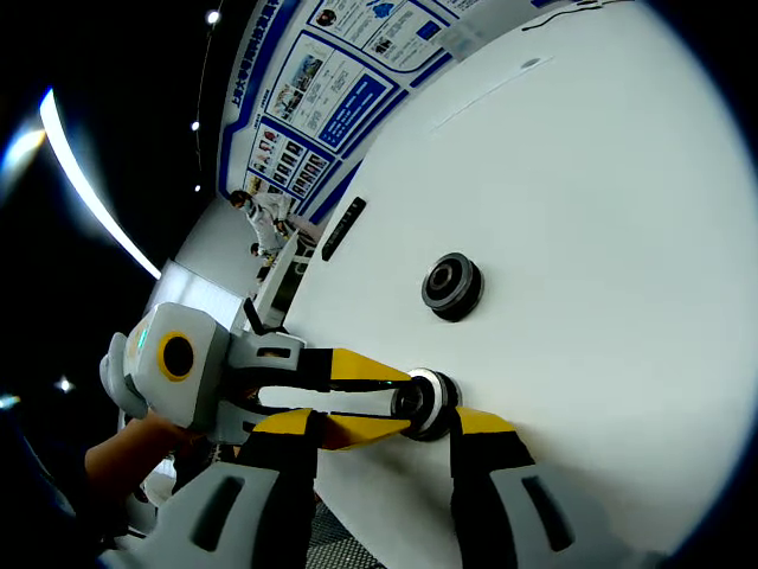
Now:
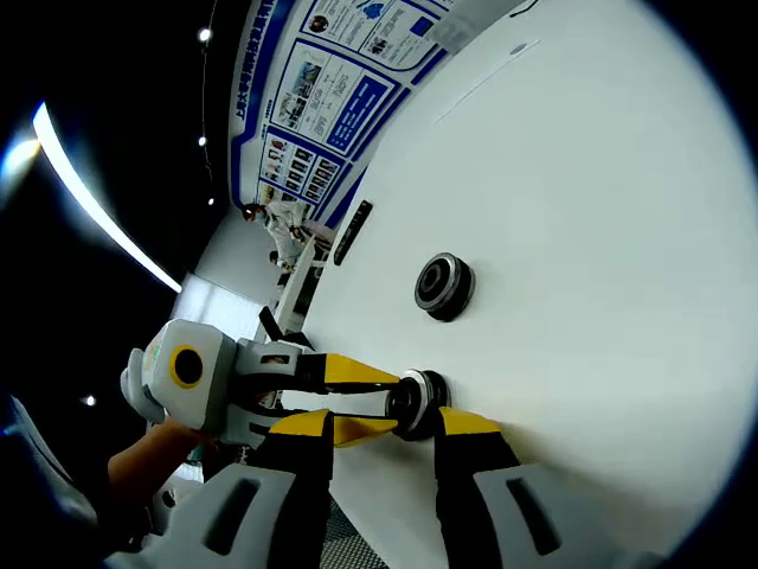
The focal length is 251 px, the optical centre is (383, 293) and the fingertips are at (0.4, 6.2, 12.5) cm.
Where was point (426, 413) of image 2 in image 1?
[441, 412]
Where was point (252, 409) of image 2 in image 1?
[245, 406]
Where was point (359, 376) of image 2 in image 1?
[369, 373]
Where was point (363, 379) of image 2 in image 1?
[372, 377]
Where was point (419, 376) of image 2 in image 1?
[431, 375]
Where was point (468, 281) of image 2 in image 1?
[479, 282]
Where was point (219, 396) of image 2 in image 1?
[210, 390]
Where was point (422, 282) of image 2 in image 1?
[430, 281]
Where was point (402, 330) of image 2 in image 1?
[403, 328]
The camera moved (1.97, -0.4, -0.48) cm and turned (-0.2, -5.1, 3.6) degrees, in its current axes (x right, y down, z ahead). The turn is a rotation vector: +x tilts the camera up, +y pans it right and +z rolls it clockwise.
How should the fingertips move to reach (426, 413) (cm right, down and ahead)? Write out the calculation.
Same point in image 1: (441, 412)
Lens distortion: small
Corrected for the turn = (441, 412) rotated by (0.2, 5.1, -3.6) degrees = (473, 409)
Shift in x = 473 - 426 = 47 px
Pixels from centre = 473 - 383 = 90 px
Depth = (focal length * move right - pixels from centre * move ahead) / shift = (251 * 1.97 - 90 * (-0.48)) / 47 = (494.47 - (-43.2)) / 47 = 537.67 / 47 = 11.4 cm
Right of the camera: about 2.1 cm
Down from the camera: about 6.0 cm
From the fingertips = (right, down, depth) - fingertips = (2.1, 6.0, 11.4) - (0.4, 6.2, 12.5) = (1.7, -0.2, -1.1) cm
Between the fingers? yes
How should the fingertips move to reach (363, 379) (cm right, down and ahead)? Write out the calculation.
Same point in image 1: (372, 377)
Lens distortion: small
Corrected for the turn = (372, 377) rotated by (0.2, 5.1, -3.6) degrees = (400, 376)
Shift in x = 400 - 363 = 37 px
Pixels from centre = 400 - 383 = 17 px
Depth = (focal length * move right - pixels from centre * move ahead) / shift = (251 * 1.97 - 17 * (-0.48)) / 37 = (494.47 - (-8.16)) / 37 = 502.63 / 37 = 13.6 cm
Right of the camera: about -1.2 cm
Down from the camera: about 4.9 cm
From the fingertips = (right, down, depth) - fingertips = (-1.2, 4.9, 13.6) - (0.4, 6.2, 12.5) = (-1.6, -1.3, 1.1) cm
Between the fingers? maybe
